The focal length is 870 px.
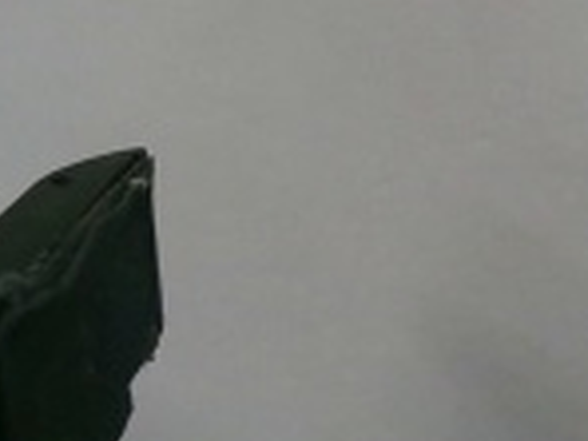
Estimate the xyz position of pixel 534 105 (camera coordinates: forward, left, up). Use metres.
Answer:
(0.168, -0.048, 0.023)

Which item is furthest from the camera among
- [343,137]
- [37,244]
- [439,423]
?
[343,137]

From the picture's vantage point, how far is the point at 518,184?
0.163 meters

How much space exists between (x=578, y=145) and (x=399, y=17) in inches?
1.84

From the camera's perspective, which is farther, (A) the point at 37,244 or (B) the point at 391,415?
(B) the point at 391,415

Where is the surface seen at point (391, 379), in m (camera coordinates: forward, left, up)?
(0.154, -0.018, -0.028)

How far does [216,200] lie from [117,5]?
0.053 meters

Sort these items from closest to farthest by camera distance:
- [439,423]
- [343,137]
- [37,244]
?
[37,244]
[439,423]
[343,137]

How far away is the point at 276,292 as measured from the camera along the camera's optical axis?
0.163 meters

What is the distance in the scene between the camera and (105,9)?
0.191 metres

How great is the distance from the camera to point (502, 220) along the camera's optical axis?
16.1 centimetres

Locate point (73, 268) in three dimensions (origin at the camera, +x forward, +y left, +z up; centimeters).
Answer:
(7.7, 1.8, -0.4)

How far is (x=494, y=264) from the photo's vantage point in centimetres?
15.8

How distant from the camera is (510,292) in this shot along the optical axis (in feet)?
0.511

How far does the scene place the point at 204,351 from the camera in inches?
6.32

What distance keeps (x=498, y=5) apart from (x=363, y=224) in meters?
0.057

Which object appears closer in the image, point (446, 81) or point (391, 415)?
point (391, 415)

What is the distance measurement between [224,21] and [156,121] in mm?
27

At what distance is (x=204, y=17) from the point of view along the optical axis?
0.187 m

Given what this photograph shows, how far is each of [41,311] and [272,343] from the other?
0.294 ft

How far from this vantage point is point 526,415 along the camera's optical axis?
0.484 ft

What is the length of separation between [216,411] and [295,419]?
14 mm
